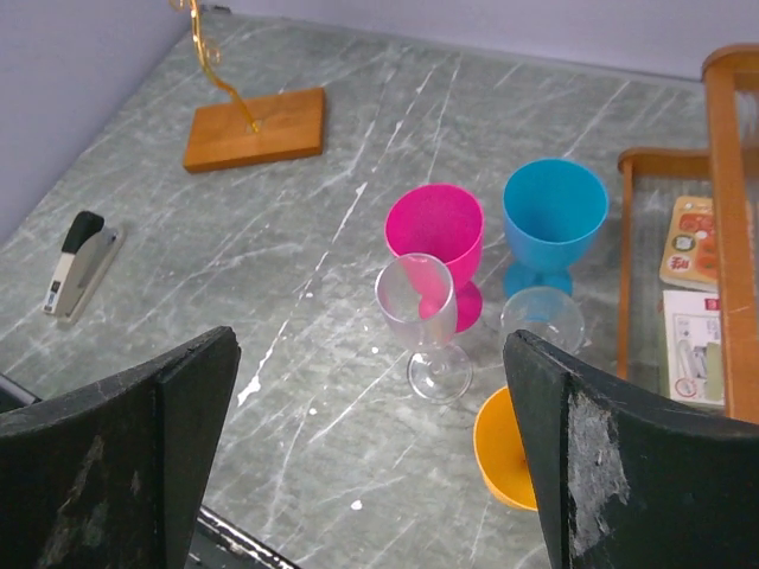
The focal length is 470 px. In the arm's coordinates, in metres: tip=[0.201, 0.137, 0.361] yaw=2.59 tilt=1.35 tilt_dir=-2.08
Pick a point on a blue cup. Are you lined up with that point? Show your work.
Blue cup: pixel (554, 198)
Spot straight below the gripper: (455, 456)
Error right in the image: about 0.111 m
Error up in the image: about 0.207 m
Image right, in the arm's axes = (cos(yaw), sin(yaw)) = (cos(2.59), sin(2.59)) = (-0.852, 0.524)
Image up, in the arm's axes = (-sin(yaw), cos(yaw)) = (-0.524, -0.852)
Move = error right * image right + error up * image up = 0.111 * (-0.852, 0.524) + 0.207 * (-0.524, -0.852) = (-0.203, -0.118) m
Target = tip + move = (0.201, 0.137) + (-0.203, -0.118) = (-0.002, 0.019) m
Distance to move = sqrt((-0.203)^2 + (-0.118)^2) = 0.235 m
Lined up (within 0.02 m)? 0.235 >= 0.02, so no
